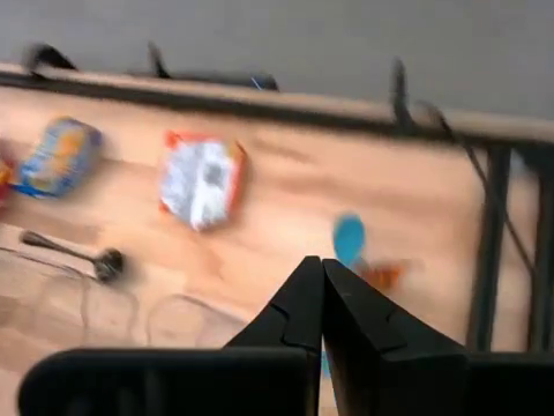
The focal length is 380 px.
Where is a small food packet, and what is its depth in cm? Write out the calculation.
Position in the image: (203, 163)
Edge pixels: (195, 228), (207, 135)
Size in pixels = sqrt((207 - 195)**2 + (228 - 135)**2) = 94 px
Actual size ~ 12.6 cm
Depth = focal length * actual size / size in pixels = 380 * 12.6 / 94 = 50.9 cm
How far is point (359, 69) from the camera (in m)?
1.553
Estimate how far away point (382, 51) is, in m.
1.557
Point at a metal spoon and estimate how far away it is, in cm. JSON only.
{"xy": [106, 261], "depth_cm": 47.2}
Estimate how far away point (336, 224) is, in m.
0.451
